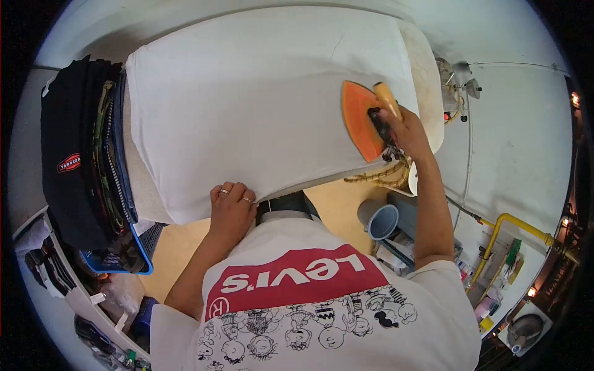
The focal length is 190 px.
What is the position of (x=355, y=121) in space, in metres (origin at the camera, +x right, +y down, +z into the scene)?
(0.128, -0.139, 0.398)

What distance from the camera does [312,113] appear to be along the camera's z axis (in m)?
0.385

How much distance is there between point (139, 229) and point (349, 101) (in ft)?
2.561

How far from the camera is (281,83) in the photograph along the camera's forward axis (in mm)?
351

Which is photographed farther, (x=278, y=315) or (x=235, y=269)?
(x=235, y=269)

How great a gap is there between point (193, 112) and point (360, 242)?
1578 millimetres

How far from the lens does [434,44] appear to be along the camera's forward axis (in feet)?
2.008

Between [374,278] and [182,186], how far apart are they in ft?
1.278

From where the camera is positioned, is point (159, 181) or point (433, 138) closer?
point (159, 181)

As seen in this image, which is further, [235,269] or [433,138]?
[433,138]

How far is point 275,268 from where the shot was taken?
0.685 ft

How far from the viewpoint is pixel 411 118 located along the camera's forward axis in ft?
1.018

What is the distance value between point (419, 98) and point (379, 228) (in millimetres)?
1069

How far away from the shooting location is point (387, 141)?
0.412m

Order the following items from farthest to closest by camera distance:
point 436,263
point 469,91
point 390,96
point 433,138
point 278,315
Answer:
point 469,91
point 433,138
point 390,96
point 436,263
point 278,315

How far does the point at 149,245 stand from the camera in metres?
0.565

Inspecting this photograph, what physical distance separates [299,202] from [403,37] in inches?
25.46

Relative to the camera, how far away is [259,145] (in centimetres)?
37.5

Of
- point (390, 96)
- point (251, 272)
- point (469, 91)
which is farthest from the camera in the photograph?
point (469, 91)

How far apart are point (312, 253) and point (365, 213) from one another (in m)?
1.289

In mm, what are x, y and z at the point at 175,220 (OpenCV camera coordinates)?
(-287, 86, 368)

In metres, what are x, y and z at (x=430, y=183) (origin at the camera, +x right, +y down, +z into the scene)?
(0.246, 0.001, 0.294)

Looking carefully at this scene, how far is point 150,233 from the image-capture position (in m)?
0.592
